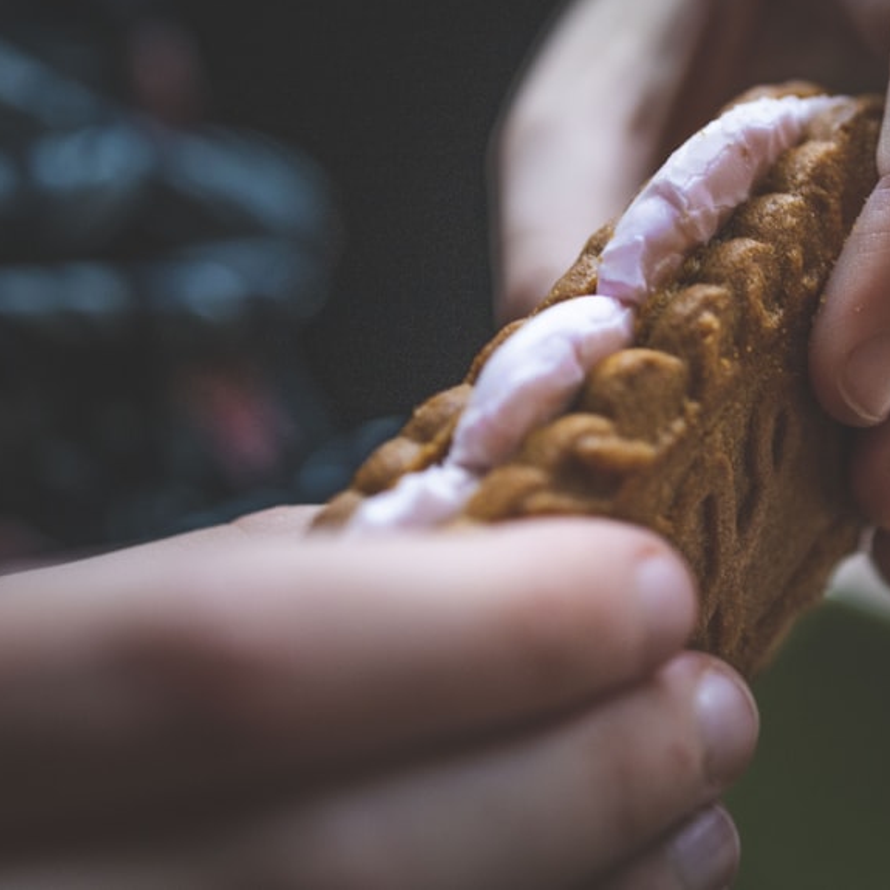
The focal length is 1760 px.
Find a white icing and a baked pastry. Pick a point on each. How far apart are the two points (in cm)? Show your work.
White icing: at (604, 314), depth: about 16.2 cm
Baked pastry: at (670, 375), depth: about 15.9 cm
Difference across the image: about 0.8 cm
Depth difference = 16.2 - 15.9 = 0.3 cm
Distance = sqrt(difference across the image^2 + depth difference^2) = sqrt(0.8^2 + 0.3^2) = 0.9 cm
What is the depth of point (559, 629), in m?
0.138
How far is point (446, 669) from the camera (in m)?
0.132
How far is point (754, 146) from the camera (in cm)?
17.9
